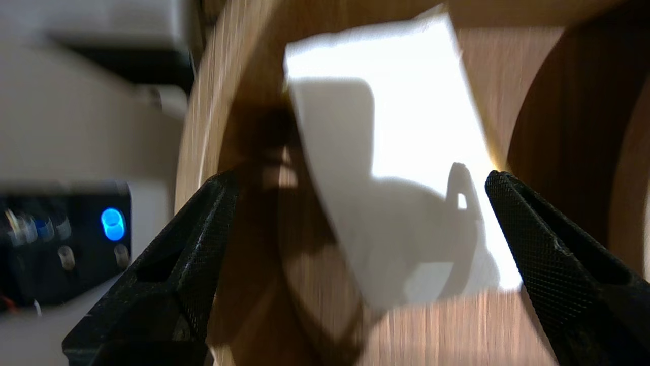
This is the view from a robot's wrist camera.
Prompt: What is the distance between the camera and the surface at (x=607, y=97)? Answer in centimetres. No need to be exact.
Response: 21cm

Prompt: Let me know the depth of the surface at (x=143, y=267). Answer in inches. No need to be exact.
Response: 3in

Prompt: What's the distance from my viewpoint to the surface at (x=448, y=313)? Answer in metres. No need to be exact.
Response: 0.23m

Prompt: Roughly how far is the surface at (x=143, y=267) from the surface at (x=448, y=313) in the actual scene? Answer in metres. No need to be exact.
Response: 0.22m

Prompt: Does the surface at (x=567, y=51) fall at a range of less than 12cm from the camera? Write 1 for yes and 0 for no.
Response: 0

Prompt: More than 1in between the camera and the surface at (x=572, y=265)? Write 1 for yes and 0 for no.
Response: 1

